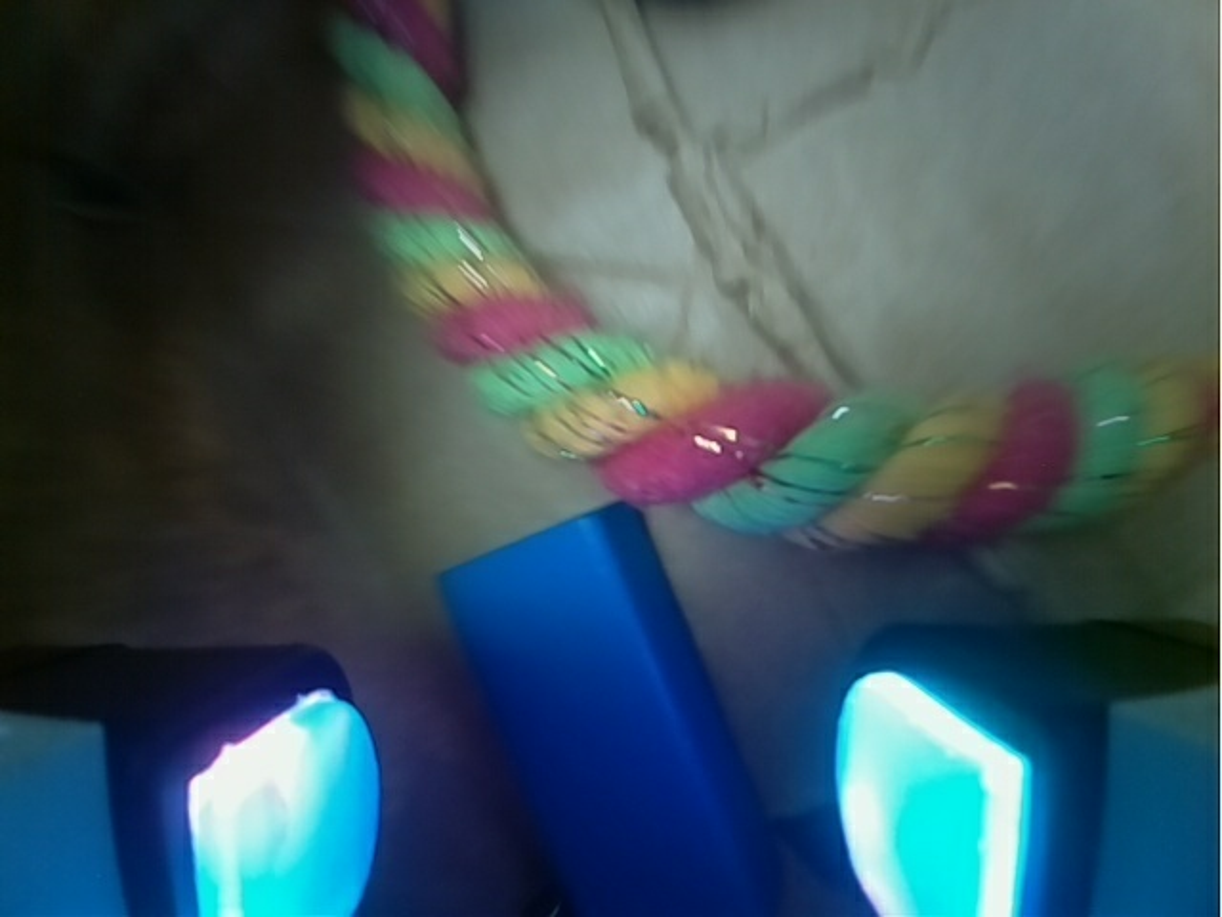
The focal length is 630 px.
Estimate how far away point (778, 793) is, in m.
0.098
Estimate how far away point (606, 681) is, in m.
0.092
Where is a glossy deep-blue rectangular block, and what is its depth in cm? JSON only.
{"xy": [613, 734], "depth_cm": 9.2}
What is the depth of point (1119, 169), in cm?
8.5
